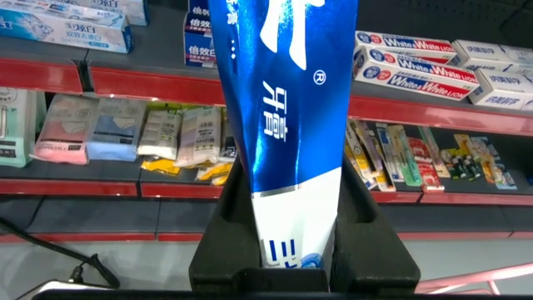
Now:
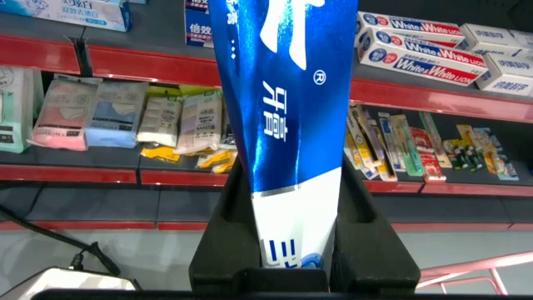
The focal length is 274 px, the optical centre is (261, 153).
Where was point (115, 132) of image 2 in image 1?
[116, 145]
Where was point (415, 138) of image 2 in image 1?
[413, 148]
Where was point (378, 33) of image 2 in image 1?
[372, 51]
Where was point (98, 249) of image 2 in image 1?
[98, 261]
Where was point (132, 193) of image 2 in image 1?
[132, 205]
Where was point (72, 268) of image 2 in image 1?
[71, 281]
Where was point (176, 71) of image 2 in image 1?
[175, 90]
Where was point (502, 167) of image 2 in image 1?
[500, 176]
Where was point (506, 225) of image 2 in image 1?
[507, 234]
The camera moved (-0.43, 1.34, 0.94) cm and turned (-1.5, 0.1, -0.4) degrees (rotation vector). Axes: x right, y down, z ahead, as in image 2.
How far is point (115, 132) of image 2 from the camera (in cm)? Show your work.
Match in image 1: (116, 145)
Lens distortion: small
Corrected for the turn = (116, 145) rotated by (1.5, -0.1, 0.4) degrees = (115, 137)
Shift in y = 137 - 132 = 5 px, too small to triangulate
Depth by eye ≈ 70.4 cm
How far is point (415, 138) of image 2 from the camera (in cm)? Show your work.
Match in image 1: (413, 148)
Lens distortion: small
Corrected for the turn = (413, 148) rotated by (1.5, -0.1, 0.4) degrees = (413, 142)
Shift in y = 142 - 138 = 4 px, too small to triangulate
Depth by eye ≈ 95.7 cm
